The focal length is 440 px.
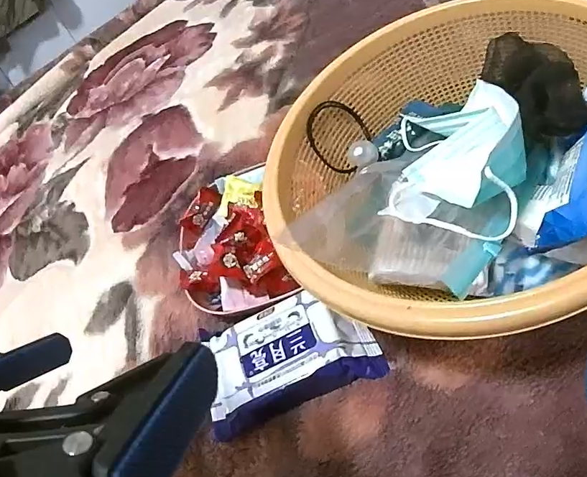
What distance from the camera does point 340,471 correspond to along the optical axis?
0.232 meters

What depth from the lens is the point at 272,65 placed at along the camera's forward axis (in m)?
0.564

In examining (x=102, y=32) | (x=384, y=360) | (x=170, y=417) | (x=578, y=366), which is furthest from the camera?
(x=102, y=32)

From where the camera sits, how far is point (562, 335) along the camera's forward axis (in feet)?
0.696

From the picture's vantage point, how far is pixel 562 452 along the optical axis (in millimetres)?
171

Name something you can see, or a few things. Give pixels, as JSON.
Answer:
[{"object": "black hair tie", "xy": [330, 136]}, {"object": "light blue face mask", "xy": [474, 157]}]

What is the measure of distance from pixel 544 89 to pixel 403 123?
0.375 ft

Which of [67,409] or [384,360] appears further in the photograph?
[384,360]

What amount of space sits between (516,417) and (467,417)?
0.089 ft

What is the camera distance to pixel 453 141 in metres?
0.246

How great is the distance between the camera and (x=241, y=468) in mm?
273

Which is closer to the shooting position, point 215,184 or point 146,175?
point 215,184

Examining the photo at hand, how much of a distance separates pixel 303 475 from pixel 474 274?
0.529 feet

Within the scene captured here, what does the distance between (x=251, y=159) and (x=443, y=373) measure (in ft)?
0.934

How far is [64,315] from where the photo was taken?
451mm

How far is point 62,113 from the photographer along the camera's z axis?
887 millimetres

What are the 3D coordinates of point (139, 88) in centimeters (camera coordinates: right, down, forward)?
(-29.8, -27.0, 75.8)

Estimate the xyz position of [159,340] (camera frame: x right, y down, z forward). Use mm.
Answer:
(-118, 86, 365)
